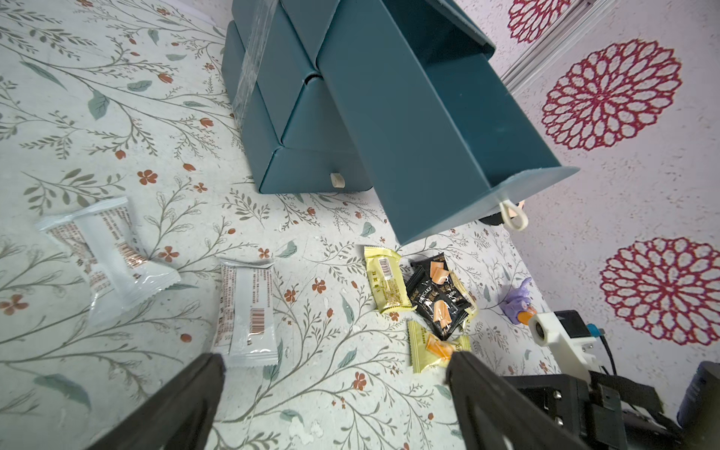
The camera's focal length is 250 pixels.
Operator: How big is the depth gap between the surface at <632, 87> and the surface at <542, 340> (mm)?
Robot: 197
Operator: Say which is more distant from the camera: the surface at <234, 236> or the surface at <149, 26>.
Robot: surface at <149, 26>
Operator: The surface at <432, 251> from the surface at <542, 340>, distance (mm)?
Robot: 173
